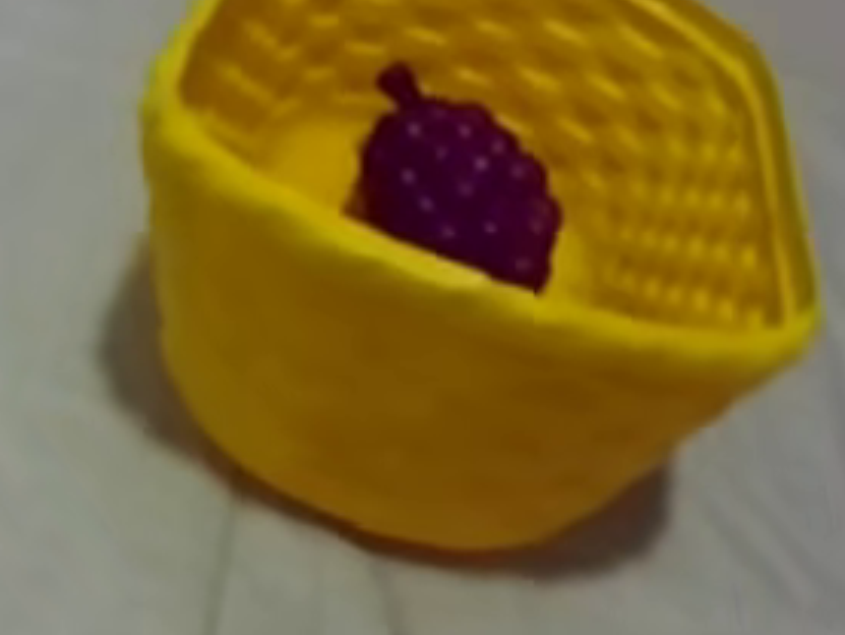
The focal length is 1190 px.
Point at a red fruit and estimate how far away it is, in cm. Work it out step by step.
Position in the image: (456, 190)
Endpoints: (370, 137), (558, 218)
Span in pixels = sqrt((558 - 370)^2 + (218 - 137)^2) = 205 px
Actual span ≈ 6.8 cm
Distance from the camera = focal length * actual span / span in pixels = 1190 * 6.8 / 205 = 39.5 cm
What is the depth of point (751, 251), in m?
0.346
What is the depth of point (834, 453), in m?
0.423
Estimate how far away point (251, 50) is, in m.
0.375
